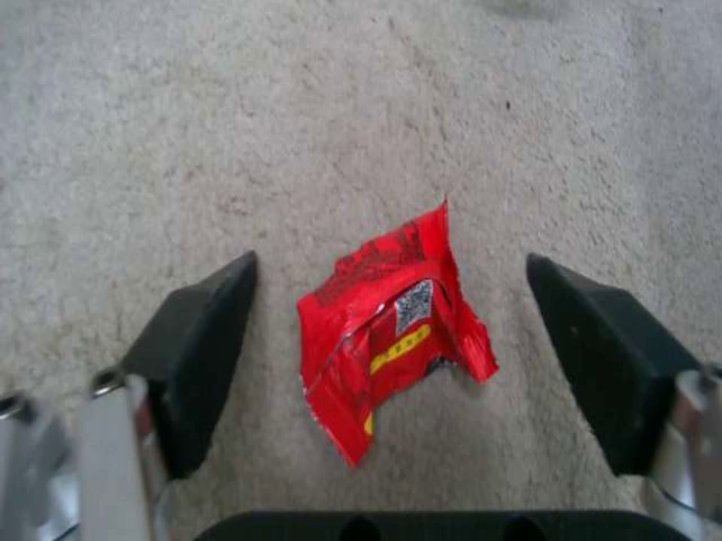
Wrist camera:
| the surface at (652, 255) camera depth | 0.170 m |
| the surface at (34, 327) camera depth | 0.107 m |
| the surface at (490, 268) camera depth | 0.148 m |
| the surface at (547, 225) camera depth | 0.161 m |
| the surface at (317, 97) camera depth | 0.152 m |
